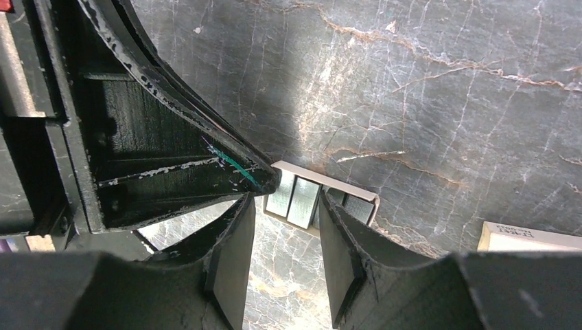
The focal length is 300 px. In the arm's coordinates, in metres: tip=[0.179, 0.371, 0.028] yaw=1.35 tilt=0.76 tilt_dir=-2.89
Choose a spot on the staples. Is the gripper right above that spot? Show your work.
Staples: pixel (301, 199)
Going straight down, the gripper lands at: (296, 191)
Error right in the picture ≈ 0.002 m
Error up in the picture ≈ -0.005 m
Picture right, in the arm's axes = (cos(yaw), sin(yaw)) = (cos(1.35), sin(1.35)) = (0.219, 0.976)
Picture up, in the arm's axes = (-sin(yaw), cos(yaw)) = (-0.976, 0.219)
Move = error right × picture right + error up × picture up = 0.002 × (0.219, 0.976) + (-0.005) × (-0.976, 0.219) = (0.005, 0.001) m
Goal = tip + move = (0.179, 0.371) + (0.005, 0.001) = (0.184, 0.372) m
Length of the move = √(0.005² + 0.001²) = 0.005 m
Lined up (within 0.02 m)? 0.005 < 0.02, so yes
